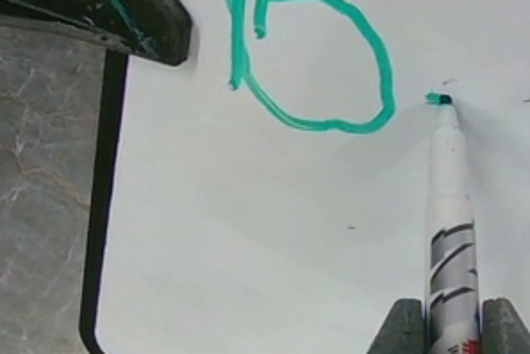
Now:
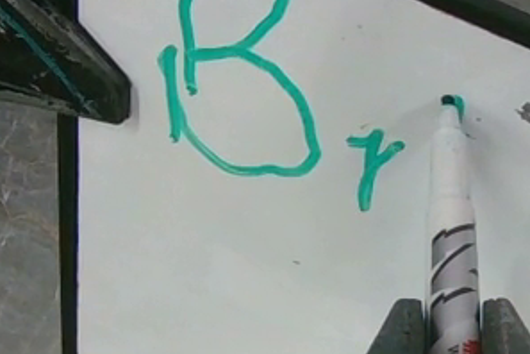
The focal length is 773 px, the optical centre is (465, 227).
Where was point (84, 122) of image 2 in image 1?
[137, 62]
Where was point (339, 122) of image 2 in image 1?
[420, 76]
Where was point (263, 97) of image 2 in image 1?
[338, 44]
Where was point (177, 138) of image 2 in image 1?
[237, 85]
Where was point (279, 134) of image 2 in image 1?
[351, 86]
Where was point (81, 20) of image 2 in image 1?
out of view
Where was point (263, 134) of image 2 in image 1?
[333, 86]
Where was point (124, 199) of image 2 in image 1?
[168, 150]
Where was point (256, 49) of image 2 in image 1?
out of view
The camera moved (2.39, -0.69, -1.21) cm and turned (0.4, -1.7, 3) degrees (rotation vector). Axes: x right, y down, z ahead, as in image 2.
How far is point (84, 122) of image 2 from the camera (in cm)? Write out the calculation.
Match in image 1: (137, 62)
Lens distortion: small
Corrected for the turn = (137, 62) rotated by (-0.4, 1.7, -3) degrees = (156, 86)
Parallax in x = 156 - 84 = 72 px
Pixels from centre = 156 - 465 = -309 px
Depth = (focal length * move right - pixels from centre * move ahead) / parallax = (773 * 2.39 - (-309) * (-1.21)) / 72 = (1847.47 - 373.89) / 72 = 1473.58 / 72 = 20.5 cm
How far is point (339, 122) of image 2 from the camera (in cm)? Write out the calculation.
Match in image 1: (420, 76)
Lens distortion: small
Corrected for the turn = (420, 76) rotated by (-0.4, 1.7, -3) degrees = (435, 84)
Parallax in x = 435 - 339 = 96 px
Pixels from centre = 435 - 465 = -30 px
Depth = (focal length * move right - pixels from centre * move ahead) / parallax = (773 * 2.39 - (-30) * (-1.21)) / 96 = (1847.47 - 36.3) / 96 = 1811.17 / 96 = 18.9 cm
